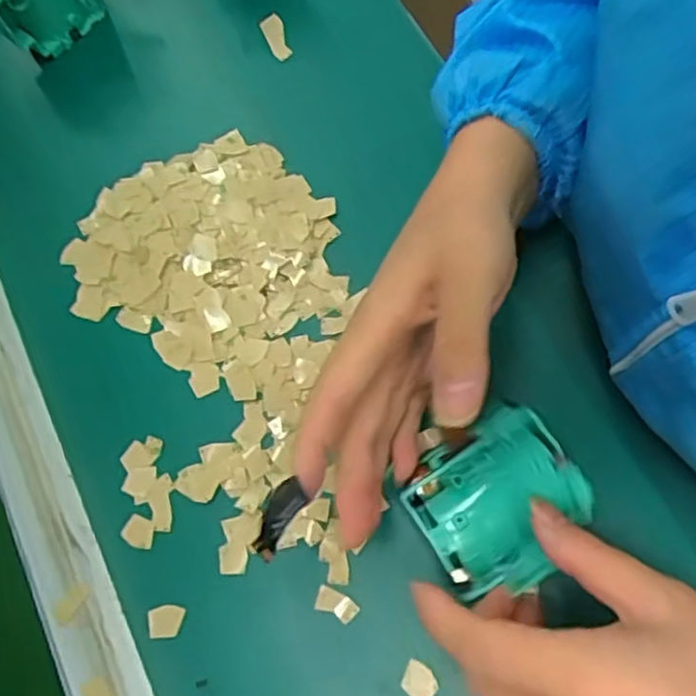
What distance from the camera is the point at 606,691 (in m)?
0.228

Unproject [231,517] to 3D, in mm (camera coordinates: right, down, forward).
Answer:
(-58, 86, 362)

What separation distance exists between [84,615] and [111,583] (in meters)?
0.019

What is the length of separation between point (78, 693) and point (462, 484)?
206 millimetres

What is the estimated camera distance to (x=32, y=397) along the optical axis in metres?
0.391

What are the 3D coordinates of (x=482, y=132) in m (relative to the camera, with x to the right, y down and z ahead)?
(0.063, -0.101, 0.323)

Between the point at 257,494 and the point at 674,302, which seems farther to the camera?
the point at 257,494

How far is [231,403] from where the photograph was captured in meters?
0.382

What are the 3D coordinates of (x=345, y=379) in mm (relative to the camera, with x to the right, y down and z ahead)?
(-1, 13, 291)

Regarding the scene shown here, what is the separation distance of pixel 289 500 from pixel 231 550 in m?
0.096

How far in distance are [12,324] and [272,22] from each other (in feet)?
0.802

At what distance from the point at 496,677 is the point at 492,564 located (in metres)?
0.069

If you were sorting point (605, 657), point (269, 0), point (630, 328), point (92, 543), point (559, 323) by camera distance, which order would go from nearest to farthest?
point (605, 657)
point (630, 328)
point (92, 543)
point (559, 323)
point (269, 0)

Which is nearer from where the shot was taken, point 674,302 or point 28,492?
point 674,302

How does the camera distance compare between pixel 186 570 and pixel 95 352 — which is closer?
pixel 186 570

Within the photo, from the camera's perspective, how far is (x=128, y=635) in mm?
352

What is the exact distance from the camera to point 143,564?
362mm

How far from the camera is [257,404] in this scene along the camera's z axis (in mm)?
379

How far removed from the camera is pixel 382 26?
0.474 meters

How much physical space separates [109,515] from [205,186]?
187 millimetres

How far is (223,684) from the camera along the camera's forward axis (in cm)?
34.3

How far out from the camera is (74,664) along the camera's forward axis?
0.347 metres

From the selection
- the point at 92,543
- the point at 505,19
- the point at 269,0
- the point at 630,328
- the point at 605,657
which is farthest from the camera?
the point at 269,0
